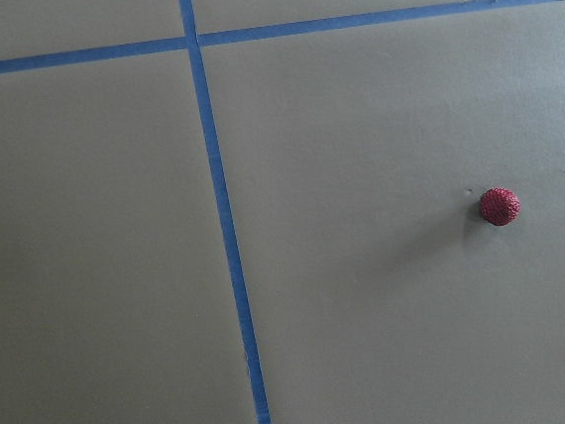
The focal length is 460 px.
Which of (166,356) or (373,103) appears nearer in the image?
(166,356)

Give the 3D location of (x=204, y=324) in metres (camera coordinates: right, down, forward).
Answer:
(-0.060, 0.087, 0.356)

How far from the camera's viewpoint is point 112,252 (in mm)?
351

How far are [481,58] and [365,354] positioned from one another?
0.887 ft

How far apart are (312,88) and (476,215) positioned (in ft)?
0.572

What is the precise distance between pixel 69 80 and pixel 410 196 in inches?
11.17

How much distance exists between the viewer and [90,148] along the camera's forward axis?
13.90 inches

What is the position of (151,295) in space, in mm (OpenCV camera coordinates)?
(-100, 64, 352)

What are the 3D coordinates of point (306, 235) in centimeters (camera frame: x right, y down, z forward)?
(2.0, 1.9, 37.0)

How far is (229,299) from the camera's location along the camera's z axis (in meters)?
0.359

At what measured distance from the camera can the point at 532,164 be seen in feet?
1.300

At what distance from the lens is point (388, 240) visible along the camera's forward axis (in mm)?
377

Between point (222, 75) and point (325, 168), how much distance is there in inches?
4.36

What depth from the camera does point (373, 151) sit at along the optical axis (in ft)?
1.247

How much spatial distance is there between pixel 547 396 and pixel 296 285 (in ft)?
0.775

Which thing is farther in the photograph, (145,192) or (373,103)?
(373,103)

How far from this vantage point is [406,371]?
373 mm

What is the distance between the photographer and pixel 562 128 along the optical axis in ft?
1.318

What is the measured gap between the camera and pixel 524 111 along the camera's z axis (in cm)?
39.8

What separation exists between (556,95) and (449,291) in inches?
7.88
